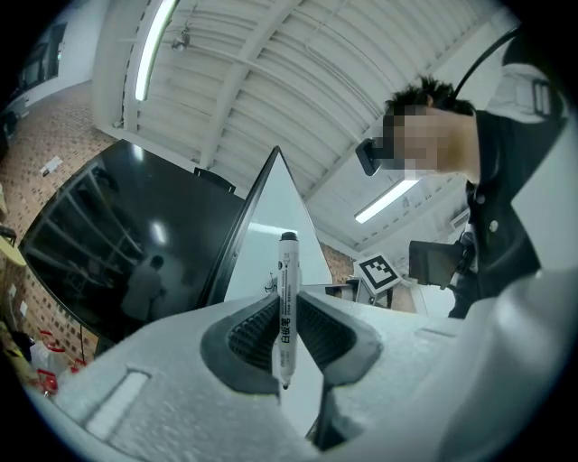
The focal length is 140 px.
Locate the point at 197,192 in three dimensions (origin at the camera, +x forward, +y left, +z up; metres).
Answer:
(0.475, 0.369, 0.146)

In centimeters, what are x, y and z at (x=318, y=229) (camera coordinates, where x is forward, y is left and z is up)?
(239.8, -51.1, -1.2)

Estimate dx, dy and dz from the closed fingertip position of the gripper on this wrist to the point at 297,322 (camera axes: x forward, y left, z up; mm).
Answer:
(-13, 2, -22)

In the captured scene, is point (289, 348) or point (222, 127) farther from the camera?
point (222, 127)

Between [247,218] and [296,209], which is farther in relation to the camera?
[296,209]

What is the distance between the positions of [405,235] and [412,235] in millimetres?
225

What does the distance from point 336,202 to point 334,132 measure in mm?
1048

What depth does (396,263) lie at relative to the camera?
3291 mm

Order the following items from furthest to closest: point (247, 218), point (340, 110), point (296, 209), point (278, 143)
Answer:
point (278, 143)
point (340, 110)
point (296, 209)
point (247, 218)

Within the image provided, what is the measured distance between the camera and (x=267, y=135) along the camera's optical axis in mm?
1472

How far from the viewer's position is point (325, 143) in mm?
1482

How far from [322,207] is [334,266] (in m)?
0.967

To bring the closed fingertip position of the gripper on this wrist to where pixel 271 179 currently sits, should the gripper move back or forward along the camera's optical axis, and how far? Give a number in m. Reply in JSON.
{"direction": "forward", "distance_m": 0.219}

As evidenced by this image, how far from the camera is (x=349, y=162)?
4.677ft

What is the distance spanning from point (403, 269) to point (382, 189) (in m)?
3.068

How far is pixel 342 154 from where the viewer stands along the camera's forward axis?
1.553m

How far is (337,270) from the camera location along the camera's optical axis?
2028 mm

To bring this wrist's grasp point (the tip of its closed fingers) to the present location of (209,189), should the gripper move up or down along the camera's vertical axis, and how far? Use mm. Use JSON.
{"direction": "up", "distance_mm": 223}

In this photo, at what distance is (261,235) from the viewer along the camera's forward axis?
0.765 ft

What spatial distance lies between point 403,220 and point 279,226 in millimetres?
2893

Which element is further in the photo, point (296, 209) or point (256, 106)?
point (256, 106)

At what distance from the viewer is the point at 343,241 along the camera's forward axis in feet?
9.387

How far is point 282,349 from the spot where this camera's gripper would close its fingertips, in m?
0.054

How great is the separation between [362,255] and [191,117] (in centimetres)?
396.0

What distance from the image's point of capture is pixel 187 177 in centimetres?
47.4

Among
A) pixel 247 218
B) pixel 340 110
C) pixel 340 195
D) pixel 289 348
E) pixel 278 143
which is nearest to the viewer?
pixel 289 348

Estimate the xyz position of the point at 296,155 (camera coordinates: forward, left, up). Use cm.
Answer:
(163.3, -9.0, 94.9)
